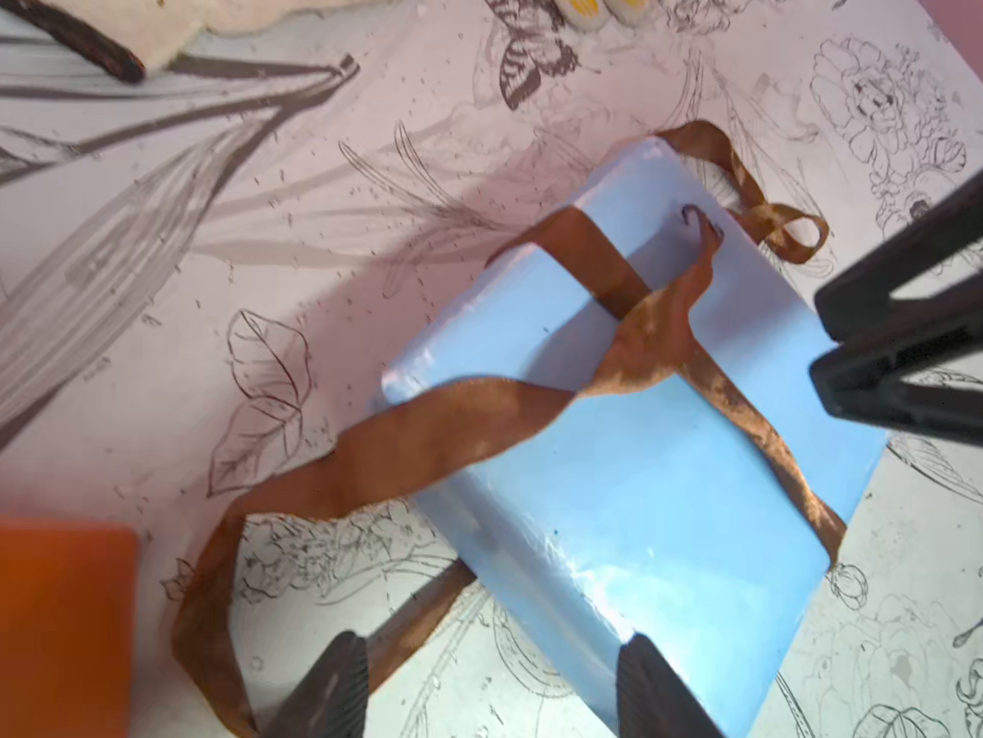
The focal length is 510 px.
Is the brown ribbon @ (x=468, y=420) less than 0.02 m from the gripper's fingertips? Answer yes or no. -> no
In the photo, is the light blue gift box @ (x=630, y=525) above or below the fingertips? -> above
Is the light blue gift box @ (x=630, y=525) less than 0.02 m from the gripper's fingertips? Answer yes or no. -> no
